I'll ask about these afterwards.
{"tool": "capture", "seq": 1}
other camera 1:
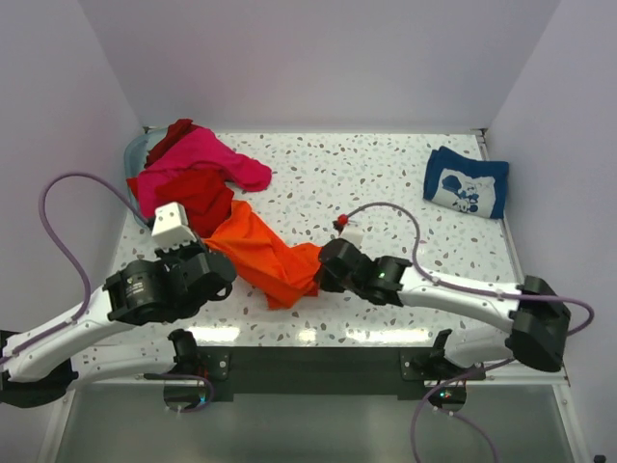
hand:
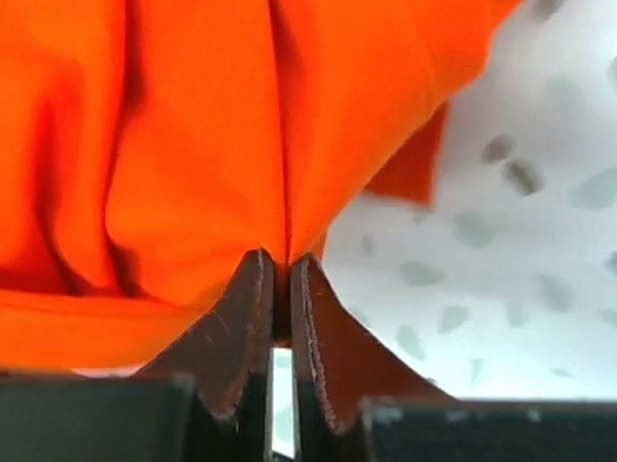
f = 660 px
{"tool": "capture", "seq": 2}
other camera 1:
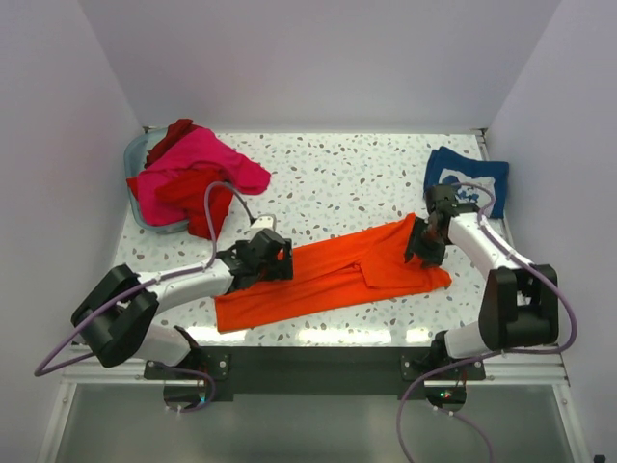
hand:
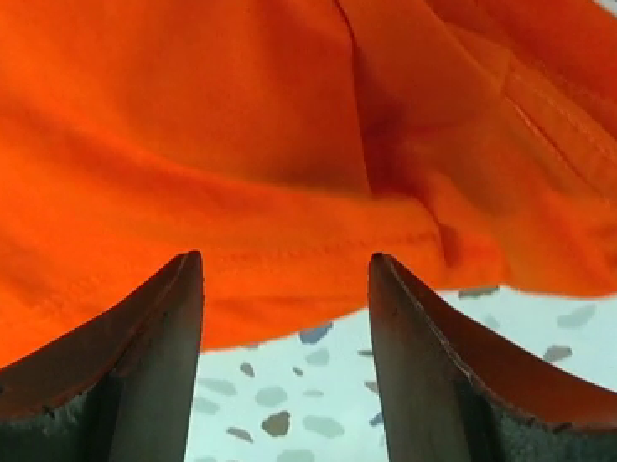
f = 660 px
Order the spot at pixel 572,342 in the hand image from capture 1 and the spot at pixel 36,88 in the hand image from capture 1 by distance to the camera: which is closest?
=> spot at pixel 36,88 in the hand image from capture 1
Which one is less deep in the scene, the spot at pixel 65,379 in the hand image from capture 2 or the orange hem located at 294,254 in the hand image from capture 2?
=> spot at pixel 65,379 in the hand image from capture 2
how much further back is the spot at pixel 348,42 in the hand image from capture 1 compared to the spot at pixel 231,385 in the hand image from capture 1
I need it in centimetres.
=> 10.0
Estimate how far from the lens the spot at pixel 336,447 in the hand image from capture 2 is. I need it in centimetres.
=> 29.4
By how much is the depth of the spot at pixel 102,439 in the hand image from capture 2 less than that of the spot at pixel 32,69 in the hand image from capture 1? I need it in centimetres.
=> 13.2
